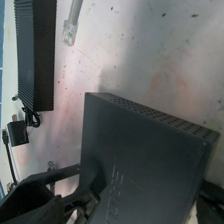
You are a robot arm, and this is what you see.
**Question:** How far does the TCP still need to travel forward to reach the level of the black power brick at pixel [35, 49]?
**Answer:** About 13.7 cm

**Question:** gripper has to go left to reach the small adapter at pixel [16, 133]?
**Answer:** Yes

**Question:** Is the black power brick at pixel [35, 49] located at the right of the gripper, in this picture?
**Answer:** No

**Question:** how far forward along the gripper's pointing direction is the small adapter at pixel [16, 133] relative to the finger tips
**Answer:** About 20.3 cm

